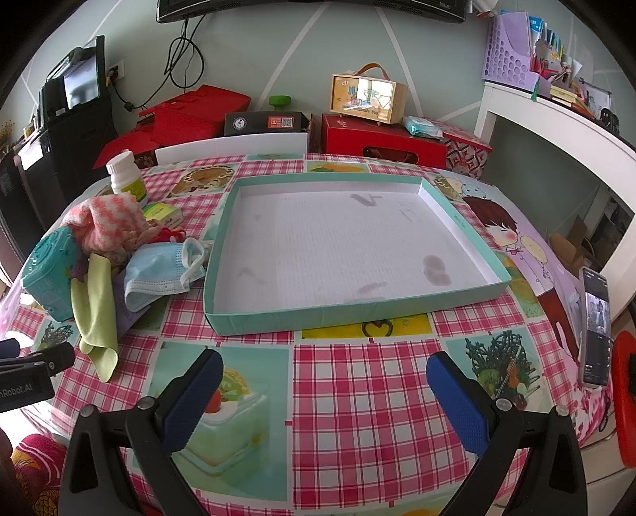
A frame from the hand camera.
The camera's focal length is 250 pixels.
pixel (441, 441) distance from viewpoint - 128 mm.
deeper object, pixel (259, 445) vs pixel (405, 393) - Pixel (405, 393).
pixel (446, 449) z distance from camera - 124 mm.
depth at pixel (117, 331) - 162 mm.
viewer distance to pixel (386, 214) - 311 mm.
